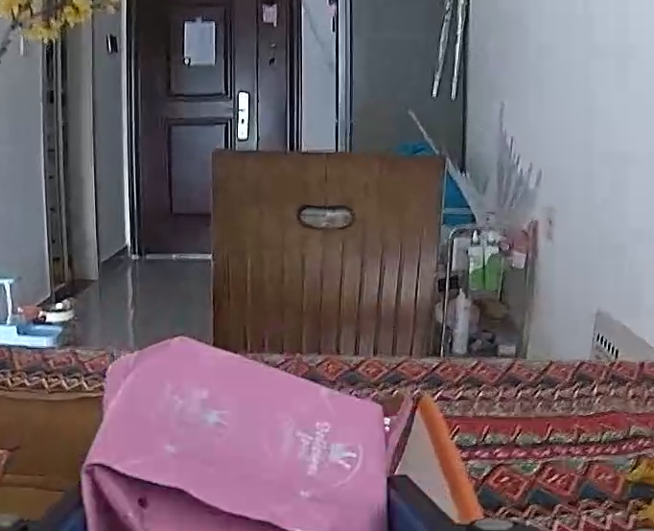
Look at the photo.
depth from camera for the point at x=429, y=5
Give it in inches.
Depth: 115.1 in.

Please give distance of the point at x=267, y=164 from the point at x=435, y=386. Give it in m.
approx 0.689 m

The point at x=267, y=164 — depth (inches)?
Maybe 47.4 in.

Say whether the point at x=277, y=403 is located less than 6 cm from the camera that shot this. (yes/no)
No

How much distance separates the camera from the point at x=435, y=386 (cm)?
Looks like 60.3 cm.

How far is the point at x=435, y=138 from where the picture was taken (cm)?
The camera is 304.6 cm from the point at x=435, y=138.

